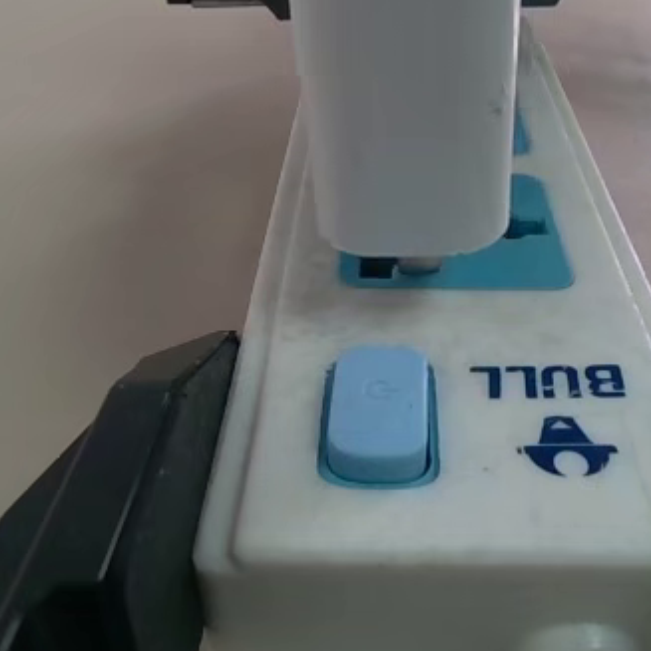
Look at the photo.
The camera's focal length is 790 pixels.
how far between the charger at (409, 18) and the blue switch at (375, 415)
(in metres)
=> 0.04 m
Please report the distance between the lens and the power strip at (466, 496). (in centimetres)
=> 8 cm
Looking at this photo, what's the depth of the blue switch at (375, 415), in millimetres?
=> 85 mm
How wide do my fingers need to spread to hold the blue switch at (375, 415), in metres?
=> 0.01 m
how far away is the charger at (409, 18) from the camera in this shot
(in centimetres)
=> 7 cm
